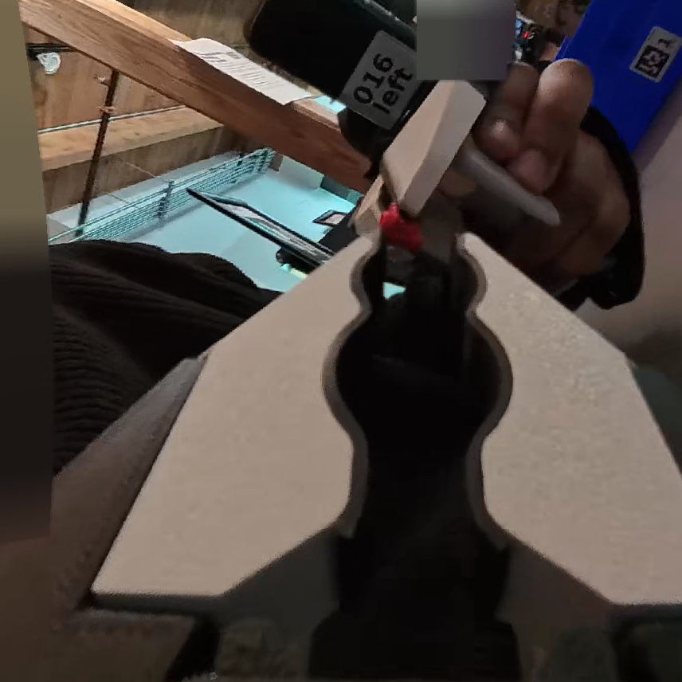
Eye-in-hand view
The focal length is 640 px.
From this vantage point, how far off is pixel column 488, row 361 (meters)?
It's roughly 0.099 m from the lens.
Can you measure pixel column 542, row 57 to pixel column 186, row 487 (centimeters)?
Looks like 104.4 cm.
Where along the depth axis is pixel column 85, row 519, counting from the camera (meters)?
The depth is 0.077 m.
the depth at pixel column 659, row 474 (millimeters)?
About 74 mm.
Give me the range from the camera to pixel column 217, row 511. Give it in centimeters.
Around 7.6 cm.
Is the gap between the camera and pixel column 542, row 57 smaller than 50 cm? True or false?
false
